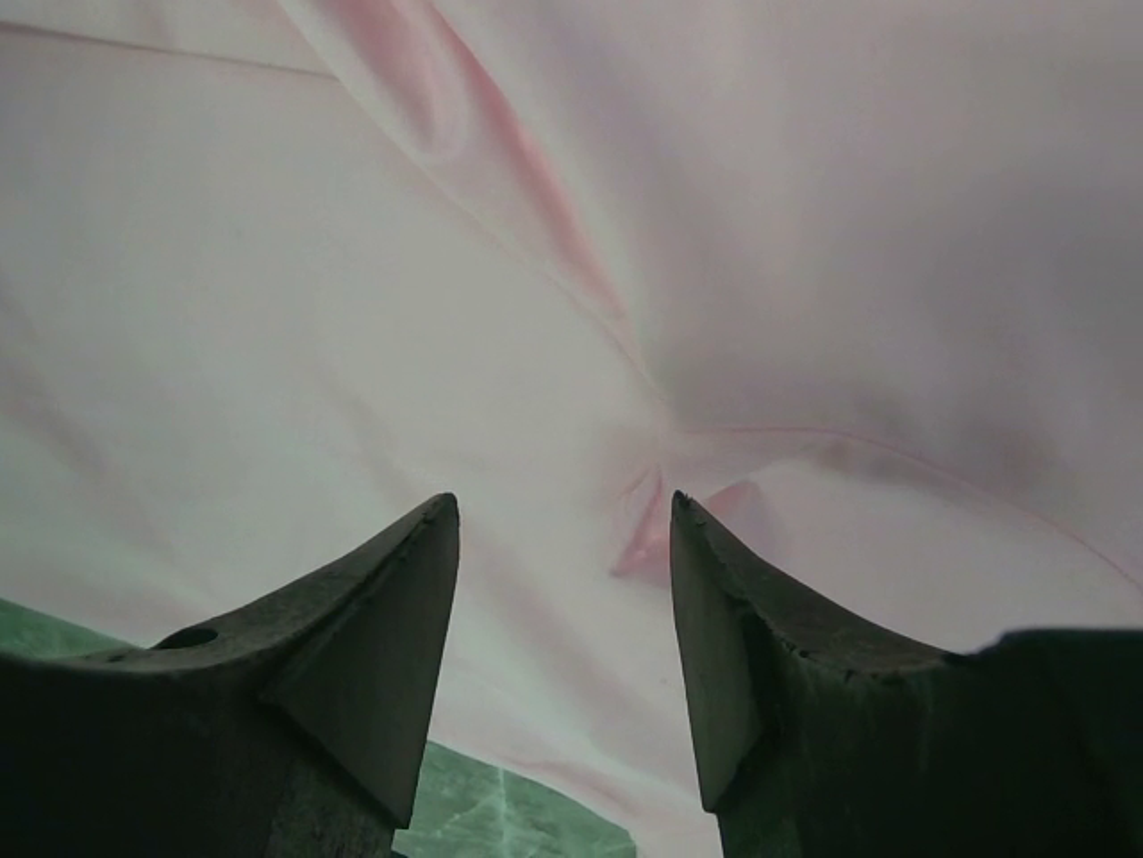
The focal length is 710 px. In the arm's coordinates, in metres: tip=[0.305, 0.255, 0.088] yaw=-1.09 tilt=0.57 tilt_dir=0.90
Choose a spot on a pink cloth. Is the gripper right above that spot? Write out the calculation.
Pink cloth: pixel (558, 263)
Spot straight below the gripper: (632, 402)
Gap right in the picture ≈ -0.023 m
Gap up in the picture ≈ 0.041 m
Picture right, in the arm's axes = (cos(yaw), sin(yaw)) = (cos(-1.09), sin(-1.09)) = (0.462, -0.887)
Picture up, in the arm's axes = (-sin(yaw), cos(yaw)) = (0.887, 0.462)
Move = gap right × picture right + gap up × picture up = -0.023 × (0.462, -0.887) + 0.041 × (0.887, 0.462) = (0.026, 0.039) m
Target = tip + move = (0.305, 0.255) + (0.026, 0.039) = (0.331, 0.294) m
Length of the move = √(0.026² + 0.039²) = 0.047 m
Lined up (within 0.02 m)? 0.047 ≥ 0.02, so no
